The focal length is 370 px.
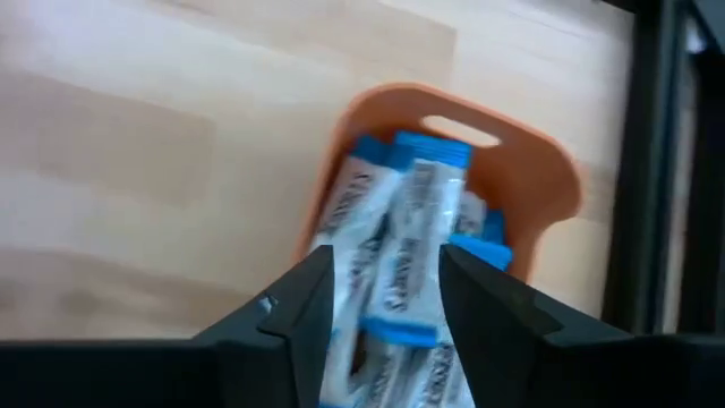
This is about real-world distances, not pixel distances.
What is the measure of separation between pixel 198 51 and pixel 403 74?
0.343 feet

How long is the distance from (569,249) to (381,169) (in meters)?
0.13

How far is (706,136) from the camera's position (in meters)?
0.23

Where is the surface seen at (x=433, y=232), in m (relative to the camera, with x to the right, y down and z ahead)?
(0.028, 0.012, 0.146)

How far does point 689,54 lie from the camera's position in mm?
226

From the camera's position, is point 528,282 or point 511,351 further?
point 528,282

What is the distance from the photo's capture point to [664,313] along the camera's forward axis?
0.663 feet

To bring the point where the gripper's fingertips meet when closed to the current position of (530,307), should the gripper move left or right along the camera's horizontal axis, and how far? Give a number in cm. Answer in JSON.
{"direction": "right", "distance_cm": 2.1}

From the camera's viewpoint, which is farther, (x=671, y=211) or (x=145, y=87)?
(x=671, y=211)

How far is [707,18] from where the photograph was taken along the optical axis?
0.739 ft

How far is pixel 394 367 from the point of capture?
147mm

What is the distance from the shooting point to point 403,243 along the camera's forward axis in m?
0.15

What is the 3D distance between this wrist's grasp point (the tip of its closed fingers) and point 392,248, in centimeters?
3.7

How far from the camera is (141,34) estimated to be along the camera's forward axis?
0.568ft

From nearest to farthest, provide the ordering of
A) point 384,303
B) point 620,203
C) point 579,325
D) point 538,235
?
point 579,325 → point 384,303 → point 538,235 → point 620,203

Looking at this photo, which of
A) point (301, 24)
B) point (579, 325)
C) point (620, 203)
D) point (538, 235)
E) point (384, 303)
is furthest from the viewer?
point (620, 203)

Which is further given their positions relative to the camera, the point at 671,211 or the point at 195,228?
the point at 671,211

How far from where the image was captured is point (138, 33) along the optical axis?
0.17 metres

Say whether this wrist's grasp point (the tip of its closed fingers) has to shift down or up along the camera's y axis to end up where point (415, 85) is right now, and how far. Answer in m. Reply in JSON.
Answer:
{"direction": "up", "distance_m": 0.061}

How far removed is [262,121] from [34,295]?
0.12 meters

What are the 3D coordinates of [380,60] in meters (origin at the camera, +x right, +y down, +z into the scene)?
(0.010, -0.076, 0.198)

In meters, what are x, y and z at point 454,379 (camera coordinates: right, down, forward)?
(0.038, 0.073, 0.150)

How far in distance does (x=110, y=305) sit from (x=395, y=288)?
0.413 ft

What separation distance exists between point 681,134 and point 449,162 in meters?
0.17

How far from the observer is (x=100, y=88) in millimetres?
167

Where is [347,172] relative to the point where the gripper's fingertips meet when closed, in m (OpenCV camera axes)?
(-0.016, -0.030, 0.042)

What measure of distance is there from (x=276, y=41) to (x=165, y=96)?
61mm
